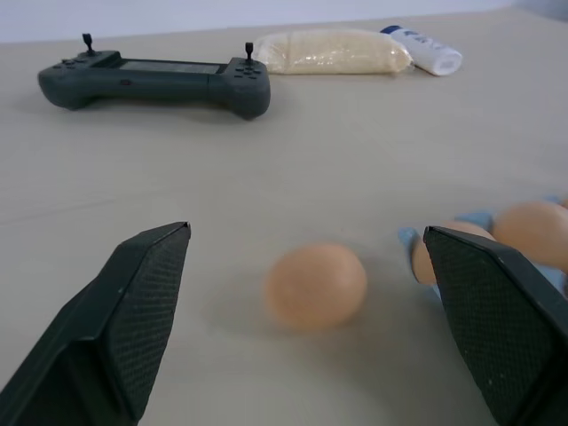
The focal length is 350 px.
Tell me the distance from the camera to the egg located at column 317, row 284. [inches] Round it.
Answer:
Approx. 6 in
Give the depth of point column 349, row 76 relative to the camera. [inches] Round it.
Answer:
Approx. 18 in
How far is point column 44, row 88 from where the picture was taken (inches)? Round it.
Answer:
Approx. 14 in
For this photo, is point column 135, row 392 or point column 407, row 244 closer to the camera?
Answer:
Point column 135, row 392
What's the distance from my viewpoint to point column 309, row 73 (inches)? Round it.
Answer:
Approx. 18 in
